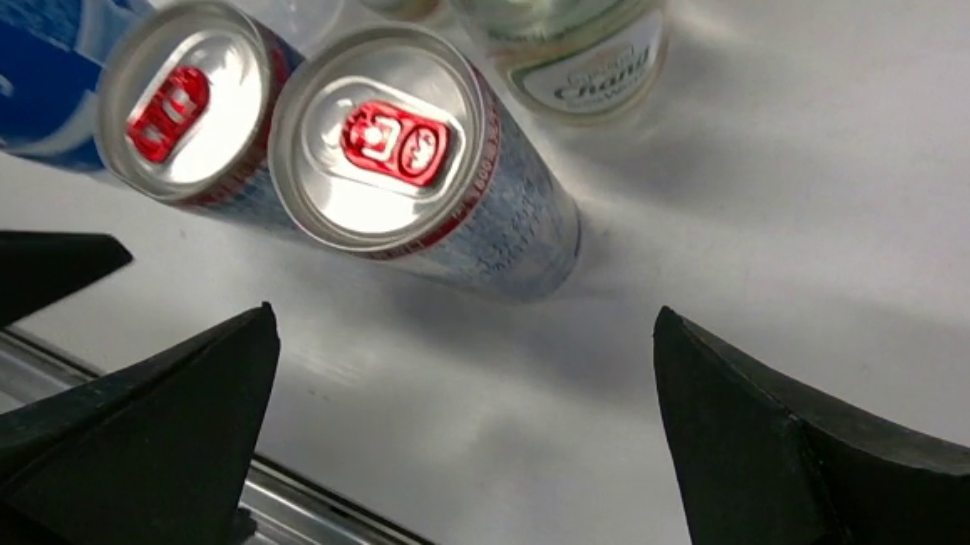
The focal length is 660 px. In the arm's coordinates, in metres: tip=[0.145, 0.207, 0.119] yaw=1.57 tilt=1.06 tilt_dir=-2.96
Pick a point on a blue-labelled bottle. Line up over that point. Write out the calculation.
Blue-labelled bottle: pixel (30, 22)
Spot straight below the gripper: (567, 338)
Offset right in the image ≈ -0.106 m
Offset up in the image ≈ 0.076 m
Image right, in the arm's axes = (cos(yaw), sin(yaw)) = (cos(1.57), sin(1.57)) = (0.001, 1.000)
Image up, in the arm's axes = (-sin(yaw), cos(yaw)) = (-1.000, 0.001)
Move = offset right × image right + offset up × image up = -0.106 × (0.001, 1.000) + 0.076 × (-1.000, 0.001) = (-0.076, -0.106) m
Goal = tip + move = (0.145, 0.207) + (-0.076, -0.106) = (0.069, 0.101) m
Distance to move = √((-0.076)² + (-0.106)²) = 0.130 m
Lined up before moving (within 0.02 m)? 0.130 ≥ 0.02, so no
